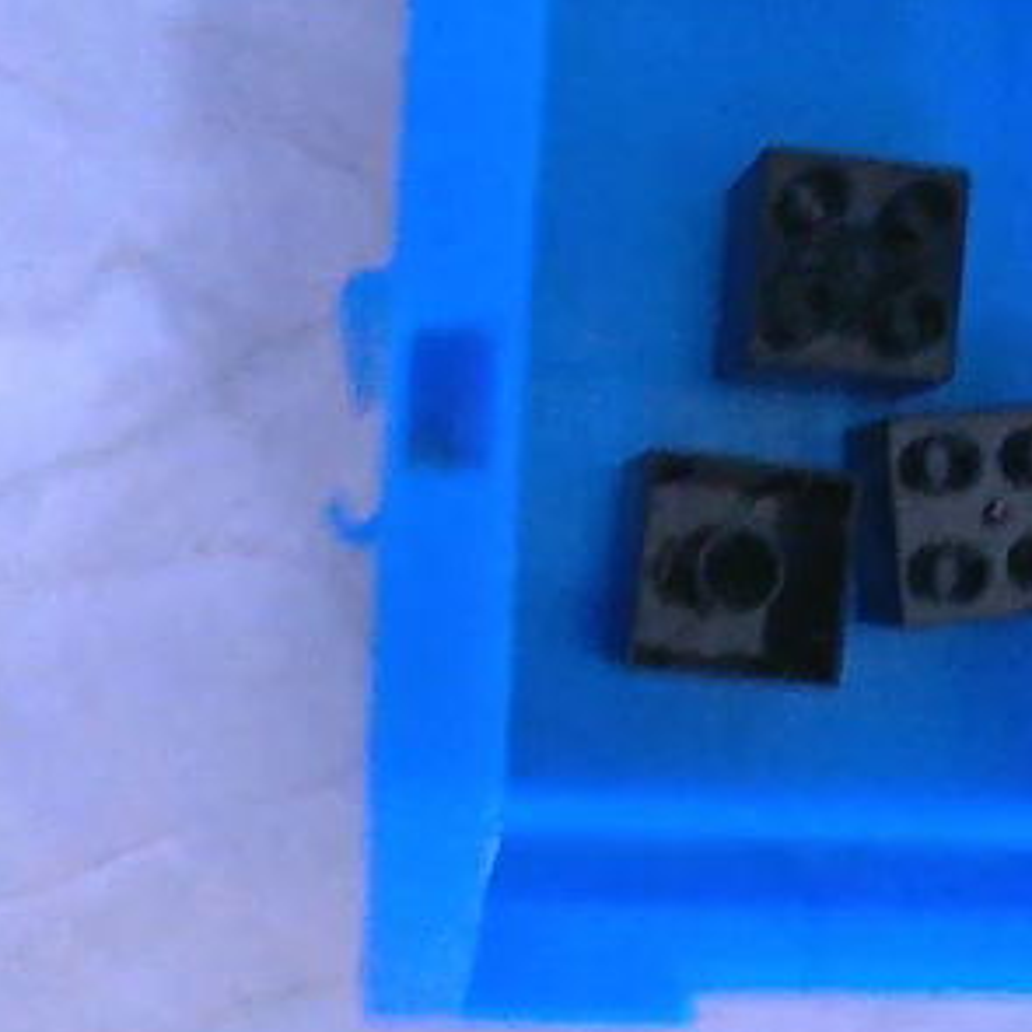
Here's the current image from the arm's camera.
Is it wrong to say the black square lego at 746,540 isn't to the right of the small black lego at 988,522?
no
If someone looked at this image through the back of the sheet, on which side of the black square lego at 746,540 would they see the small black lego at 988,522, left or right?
left
